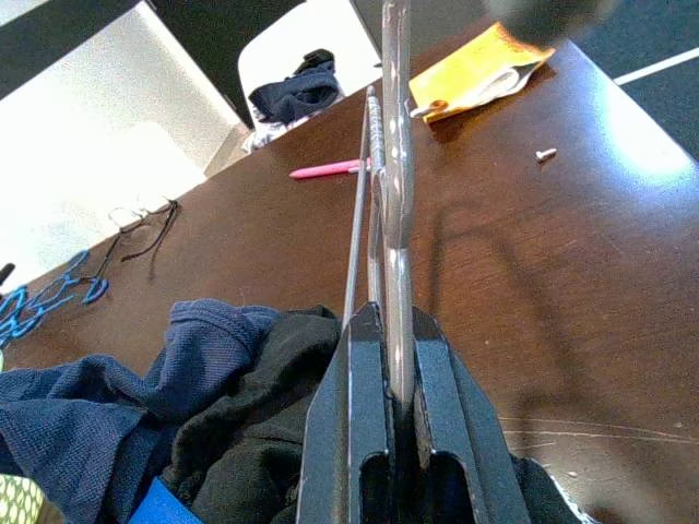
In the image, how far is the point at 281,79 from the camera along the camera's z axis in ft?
3.61

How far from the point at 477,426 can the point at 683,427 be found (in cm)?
15.0

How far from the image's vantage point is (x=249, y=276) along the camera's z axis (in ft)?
1.40

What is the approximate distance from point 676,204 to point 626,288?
60 millimetres

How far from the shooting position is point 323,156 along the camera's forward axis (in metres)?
0.53

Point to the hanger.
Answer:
(391,165)

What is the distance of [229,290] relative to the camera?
0.43 metres

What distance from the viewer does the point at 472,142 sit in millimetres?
372

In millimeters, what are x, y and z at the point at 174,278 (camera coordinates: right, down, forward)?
(-222, 29, 538)

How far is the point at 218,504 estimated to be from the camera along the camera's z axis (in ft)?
0.50

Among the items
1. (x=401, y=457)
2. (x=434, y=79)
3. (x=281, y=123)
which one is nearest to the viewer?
(x=401, y=457)

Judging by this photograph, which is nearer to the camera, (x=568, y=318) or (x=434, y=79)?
(x=568, y=318)

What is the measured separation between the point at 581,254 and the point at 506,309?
0.05 m

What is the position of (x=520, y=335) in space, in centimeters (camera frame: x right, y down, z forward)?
(9.0, 4.2, 22.7)

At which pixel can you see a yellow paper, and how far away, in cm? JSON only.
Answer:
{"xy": [480, 69], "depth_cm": 43.9}

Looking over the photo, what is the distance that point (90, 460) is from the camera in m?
0.17

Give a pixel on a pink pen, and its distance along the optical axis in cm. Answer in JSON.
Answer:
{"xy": [328, 169], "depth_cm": 48.4}

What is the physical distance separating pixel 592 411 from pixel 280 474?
135 mm

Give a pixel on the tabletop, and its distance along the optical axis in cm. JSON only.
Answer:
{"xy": [545, 284], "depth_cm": 24.0}

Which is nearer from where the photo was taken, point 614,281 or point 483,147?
point 614,281

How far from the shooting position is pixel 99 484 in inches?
6.82
